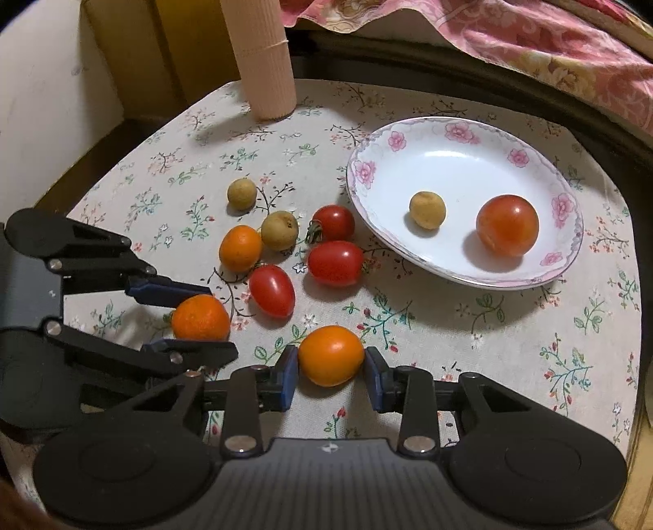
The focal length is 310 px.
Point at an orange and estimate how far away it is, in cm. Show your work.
Location: (332, 354)
Endpoints: (308, 377), (353, 333)
Span in the image = sqrt((353 - 308)^2 + (377 - 333)^2) = 63 px
Actual span: about 3.0 cm
Distance from the camera = focal length * actual span / span in the image = 310 * 3.0 / 63 = 14.8 cm
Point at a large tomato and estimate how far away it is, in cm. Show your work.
Location: (334, 262)
Endpoints: (307, 263), (362, 263)
Span in the image = 362 - 307 = 55 px
Actual span: about 3.3 cm
Distance from the camera = focal length * actual span / span in the image = 310 * 3.3 / 55 = 18.6 cm
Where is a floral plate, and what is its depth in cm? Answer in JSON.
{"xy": [465, 160], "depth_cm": 23.4}
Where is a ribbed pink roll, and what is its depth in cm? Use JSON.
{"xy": [255, 26], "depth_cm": 21.2}
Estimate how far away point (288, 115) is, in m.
0.319
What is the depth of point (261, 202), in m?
0.243
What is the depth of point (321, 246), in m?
0.183
